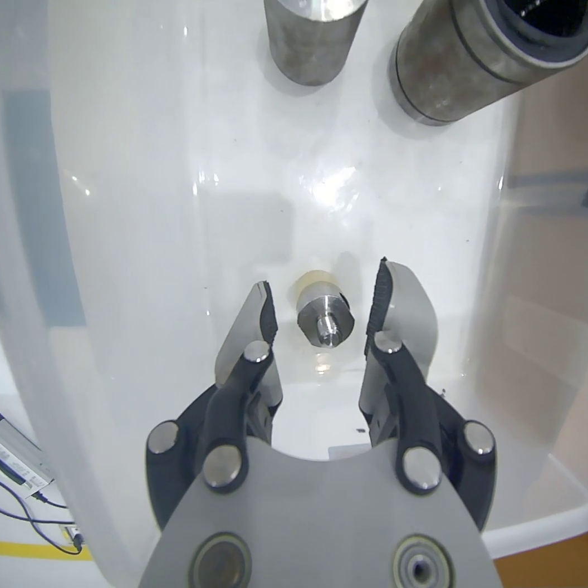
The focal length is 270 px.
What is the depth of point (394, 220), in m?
0.152
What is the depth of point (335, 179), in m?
0.143
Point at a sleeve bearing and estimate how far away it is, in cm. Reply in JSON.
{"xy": [488, 55], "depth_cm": 7.4}
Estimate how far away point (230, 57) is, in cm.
12.1
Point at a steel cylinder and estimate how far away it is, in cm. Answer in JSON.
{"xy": [310, 39], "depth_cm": 8.8}
